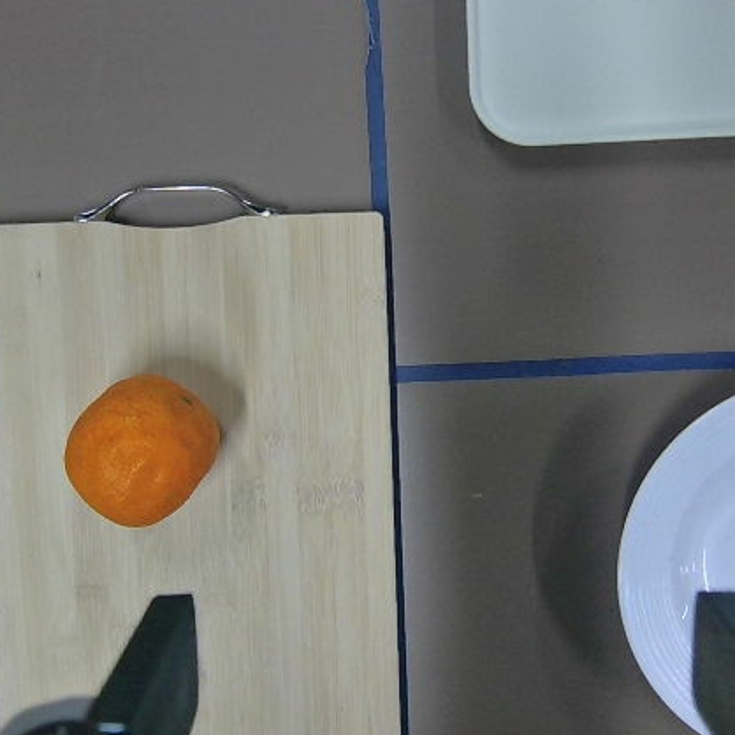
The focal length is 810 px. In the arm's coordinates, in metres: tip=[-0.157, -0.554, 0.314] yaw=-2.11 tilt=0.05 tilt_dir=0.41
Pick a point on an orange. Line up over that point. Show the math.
Orange: pixel (143, 449)
Going straight down, the gripper lands at: (419, 378)
Gap right in the image ≈ -0.142 m
Gap up in the image ≈ -0.027 m
Image right, in the arm's axes = (cos(yaw), sin(yaw)) = (cos(-2.11), sin(-2.11)) = (-0.513, -0.858)
Image up, in the arm's axes = (-sin(yaw), cos(yaw)) = (0.858, -0.513)
Move = gap right × image right + gap up × image up = -0.142 × (-0.513, -0.858) + (-0.027) × (0.858, -0.513) = (0.050, 0.136) m
New position = tip + move = (-0.157, -0.554) + (0.050, 0.136) = (-0.107, -0.418) m
Length of the move = √(0.050² + 0.136²) = 0.145 m
Lined up already (within 0.02 m)? 0.145 ≥ 0.02, so no
